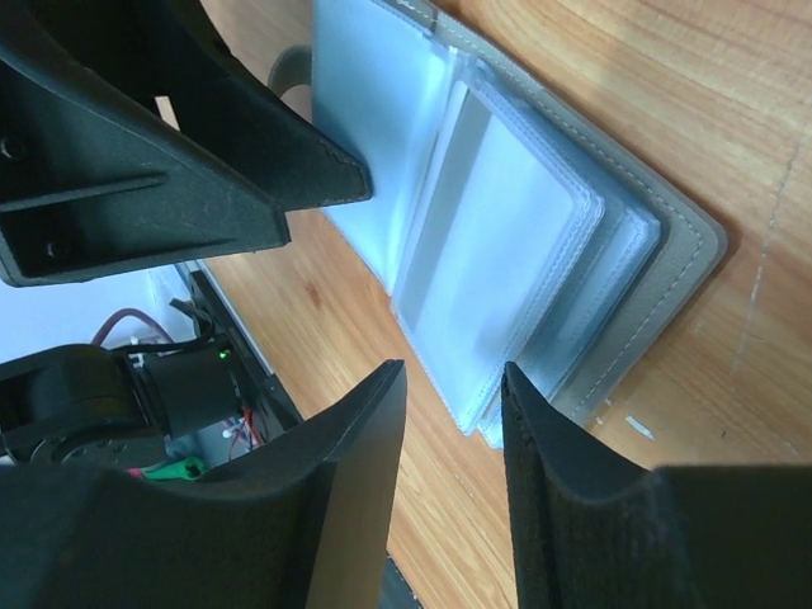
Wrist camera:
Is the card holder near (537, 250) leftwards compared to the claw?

no

